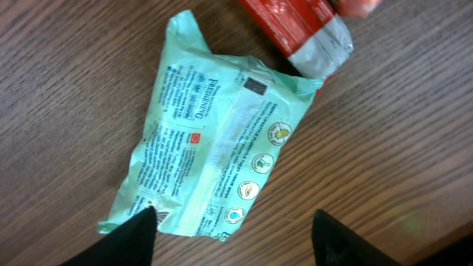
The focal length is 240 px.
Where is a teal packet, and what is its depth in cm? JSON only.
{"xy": [229, 106], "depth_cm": 10.6}
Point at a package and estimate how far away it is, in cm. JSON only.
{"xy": [301, 23], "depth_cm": 10.8}
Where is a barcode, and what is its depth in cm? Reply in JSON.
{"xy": [253, 85], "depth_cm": 10.4}
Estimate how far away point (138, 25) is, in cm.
11.2
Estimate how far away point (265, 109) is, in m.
0.11
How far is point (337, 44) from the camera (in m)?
0.11
